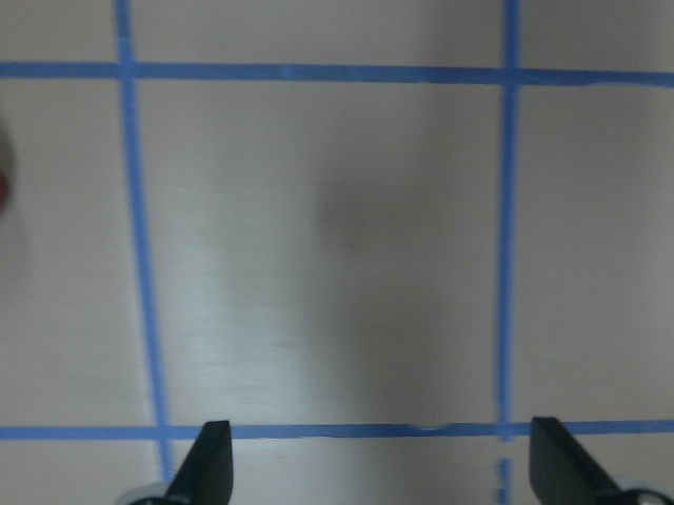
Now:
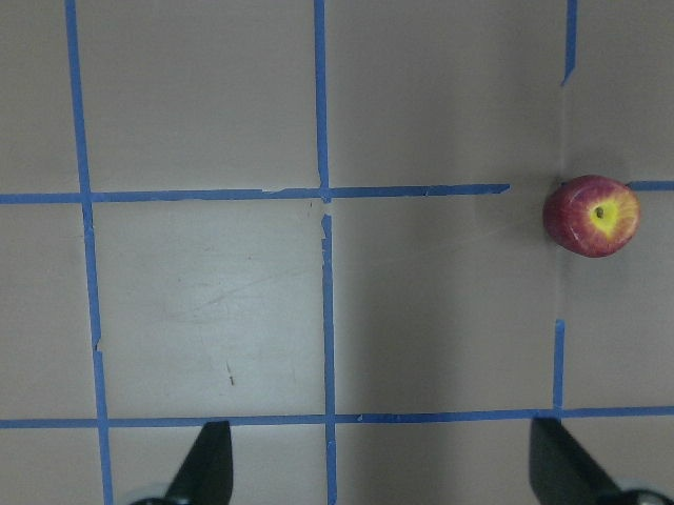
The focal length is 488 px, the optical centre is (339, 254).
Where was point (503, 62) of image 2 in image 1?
out of view
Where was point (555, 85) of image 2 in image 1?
out of view
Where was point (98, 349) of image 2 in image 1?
out of view
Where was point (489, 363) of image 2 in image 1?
out of view
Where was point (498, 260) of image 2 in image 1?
out of view
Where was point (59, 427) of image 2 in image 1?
out of view
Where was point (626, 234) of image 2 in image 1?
out of view
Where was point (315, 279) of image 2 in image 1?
out of view
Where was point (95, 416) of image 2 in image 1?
out of view
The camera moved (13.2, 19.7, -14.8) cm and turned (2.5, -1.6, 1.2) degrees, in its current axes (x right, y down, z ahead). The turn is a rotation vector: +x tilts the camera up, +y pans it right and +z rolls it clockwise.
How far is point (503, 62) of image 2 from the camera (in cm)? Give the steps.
In image 1: out of view, so can't triangulate
Depth ≈ 47.4 cm
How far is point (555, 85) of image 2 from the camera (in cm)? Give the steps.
In image 1: out of view, so can't triangulate
Depth ≈ 47.7 cm
